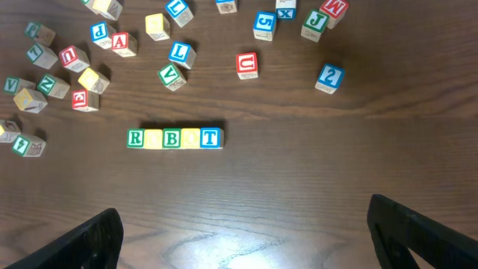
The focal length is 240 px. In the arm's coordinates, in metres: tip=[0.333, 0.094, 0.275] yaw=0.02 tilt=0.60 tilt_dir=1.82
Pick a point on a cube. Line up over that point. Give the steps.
Cube: pixel (331, 75)
Going straight down, the gripper lands at: (265, 184)
Error right in the picture: about 0.095 m
Error up in the picture: about 0.154 m
Picture right, in the arm's axes = (cos(yaw), sin(yaw)) = (cos(0.02), sin(0.02)) = (1.000, 0.020)
Picture up, in the arm's axes = (-sin(yaw), cos(yaw)) = (-0.020, 1.000)
Move = error right * picture right + error up * picture up = 0.095 * (1.000, 0.020) + 0.154 * (-0.020, 1.000) = (0.092, 0.156) m
New position = tip + move = (0.333, 0.094) + (0.092, 0.156) = (0.425, 0.250) m
Length of the move = sqrt(0.092^2 + 0.156^2) = 0.181 m
Lined up before the move (within 0.02 m)? 0.181 >= 0.02, so no
